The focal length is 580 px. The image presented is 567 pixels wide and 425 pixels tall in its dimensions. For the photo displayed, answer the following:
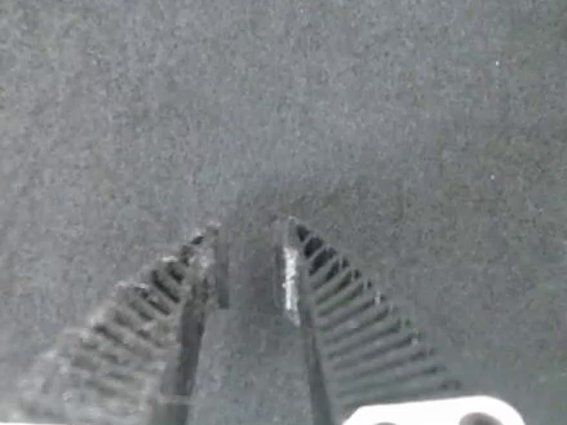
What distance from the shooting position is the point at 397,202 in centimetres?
14.5

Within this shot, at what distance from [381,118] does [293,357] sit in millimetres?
62

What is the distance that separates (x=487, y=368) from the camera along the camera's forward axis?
0.500 feet

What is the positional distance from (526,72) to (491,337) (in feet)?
0.22

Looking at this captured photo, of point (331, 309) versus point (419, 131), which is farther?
point (419, 131)

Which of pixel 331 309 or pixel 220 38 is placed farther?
pixel 220 38

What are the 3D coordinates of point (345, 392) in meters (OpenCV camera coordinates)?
(0.009, 0.026, 0.089)

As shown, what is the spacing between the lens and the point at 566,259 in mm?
152

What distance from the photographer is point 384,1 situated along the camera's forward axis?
13.9 centimetres

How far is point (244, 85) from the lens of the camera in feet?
0.45

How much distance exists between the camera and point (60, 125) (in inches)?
5.24

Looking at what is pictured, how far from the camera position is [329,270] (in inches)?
4.52

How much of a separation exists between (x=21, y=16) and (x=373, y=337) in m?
0.10

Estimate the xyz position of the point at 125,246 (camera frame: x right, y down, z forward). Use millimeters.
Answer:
(-37, 8, 138)

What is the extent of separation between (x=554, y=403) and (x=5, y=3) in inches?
6.50

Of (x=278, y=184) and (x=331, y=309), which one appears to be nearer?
(x=331, y=309)

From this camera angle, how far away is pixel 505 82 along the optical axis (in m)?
0.15

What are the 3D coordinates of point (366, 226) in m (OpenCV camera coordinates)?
(0.020, 0.003, 0.145)

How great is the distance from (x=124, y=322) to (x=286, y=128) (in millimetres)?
64

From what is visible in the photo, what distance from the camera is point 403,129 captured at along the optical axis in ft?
0.47

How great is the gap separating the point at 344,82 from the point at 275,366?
0.07 metres
